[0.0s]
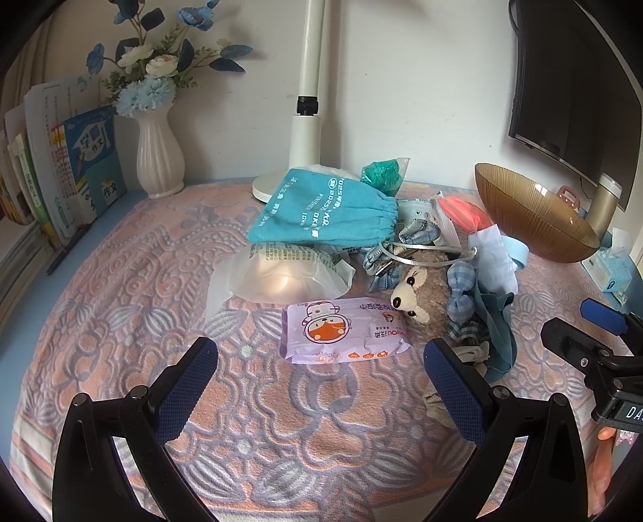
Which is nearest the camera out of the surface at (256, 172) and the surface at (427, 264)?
the surface at (427, 264)
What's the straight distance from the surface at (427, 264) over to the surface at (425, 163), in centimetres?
37.4 cm
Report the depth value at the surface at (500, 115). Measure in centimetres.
34.5 cm
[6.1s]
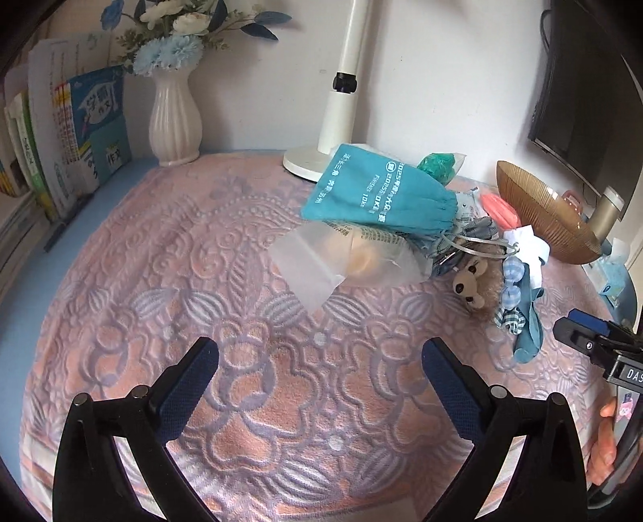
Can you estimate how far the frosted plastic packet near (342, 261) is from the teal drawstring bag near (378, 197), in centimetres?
7.5 cm
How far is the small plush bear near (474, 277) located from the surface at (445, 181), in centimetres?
9.2 cm
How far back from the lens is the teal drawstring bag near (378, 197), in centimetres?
19.2 cm
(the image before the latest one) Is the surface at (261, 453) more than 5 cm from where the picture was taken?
yep
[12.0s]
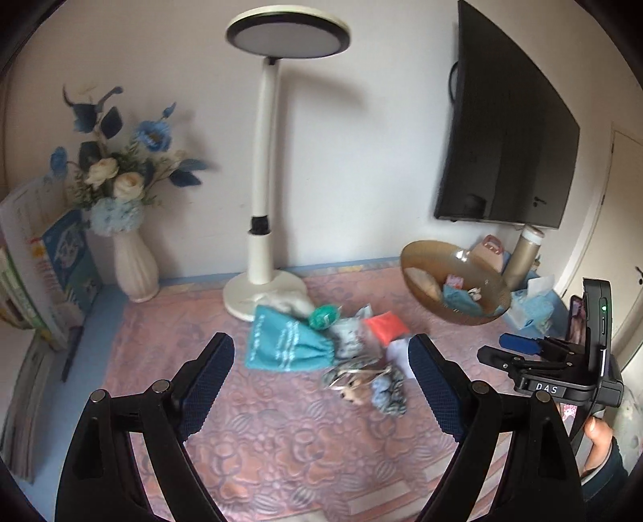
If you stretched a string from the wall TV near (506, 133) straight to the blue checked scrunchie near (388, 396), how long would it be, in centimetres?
62.2 cm
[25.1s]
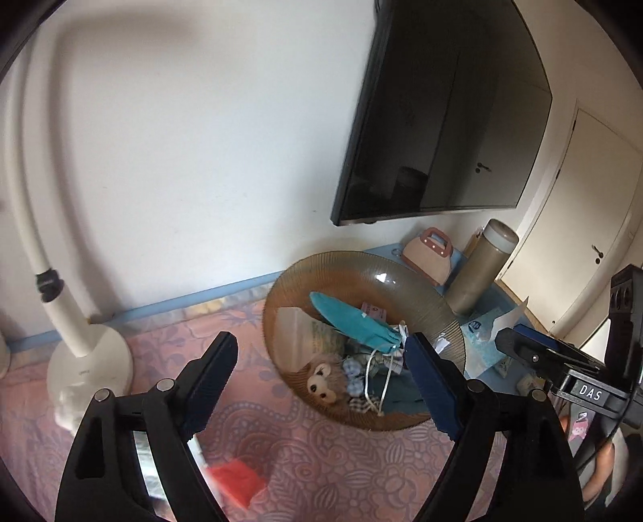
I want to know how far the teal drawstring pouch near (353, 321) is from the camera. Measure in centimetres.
27.9 cm
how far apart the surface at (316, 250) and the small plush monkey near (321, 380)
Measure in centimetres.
27.0 cm
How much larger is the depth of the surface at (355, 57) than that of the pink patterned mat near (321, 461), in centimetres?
3.3 cm
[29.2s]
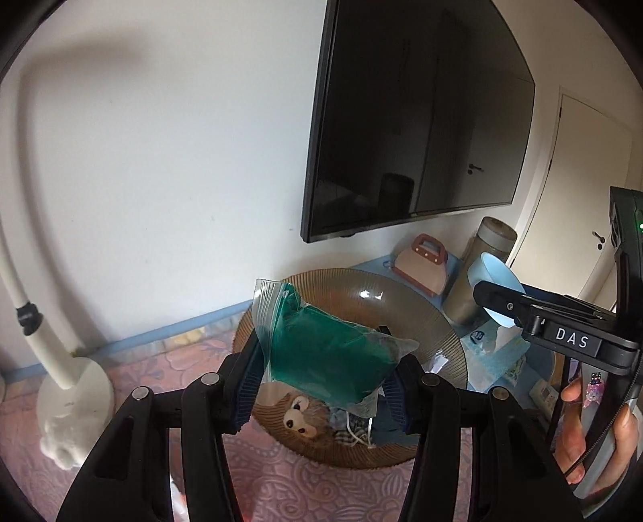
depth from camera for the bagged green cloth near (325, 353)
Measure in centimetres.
9.3 cm
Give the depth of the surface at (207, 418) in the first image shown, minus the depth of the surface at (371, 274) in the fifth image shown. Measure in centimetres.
-24.1 cm
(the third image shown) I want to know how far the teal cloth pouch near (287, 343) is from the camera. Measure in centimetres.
31.4 cm
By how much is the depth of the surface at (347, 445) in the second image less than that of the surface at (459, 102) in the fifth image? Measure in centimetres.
16.5 cm
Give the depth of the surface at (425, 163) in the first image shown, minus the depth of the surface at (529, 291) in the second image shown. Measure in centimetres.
29.1 cm
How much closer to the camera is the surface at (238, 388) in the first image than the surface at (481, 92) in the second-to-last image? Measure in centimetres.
11.4 cm
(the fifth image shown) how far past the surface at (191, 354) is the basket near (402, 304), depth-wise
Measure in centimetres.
5.2 cm
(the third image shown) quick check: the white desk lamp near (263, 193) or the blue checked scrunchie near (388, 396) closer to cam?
the blue checked scrunchie
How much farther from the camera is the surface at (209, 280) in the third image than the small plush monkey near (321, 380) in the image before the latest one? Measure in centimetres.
25.6 cm
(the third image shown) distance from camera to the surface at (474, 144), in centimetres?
39.9 cm
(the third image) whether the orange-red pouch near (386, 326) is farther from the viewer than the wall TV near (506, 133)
nope
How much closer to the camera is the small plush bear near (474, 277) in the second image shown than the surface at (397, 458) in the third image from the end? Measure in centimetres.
6.3 cm
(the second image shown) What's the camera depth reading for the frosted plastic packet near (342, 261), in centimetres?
15.2 cm
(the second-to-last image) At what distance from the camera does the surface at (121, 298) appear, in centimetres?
28.3 cm
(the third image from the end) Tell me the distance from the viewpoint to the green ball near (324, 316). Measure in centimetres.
31.1 cm
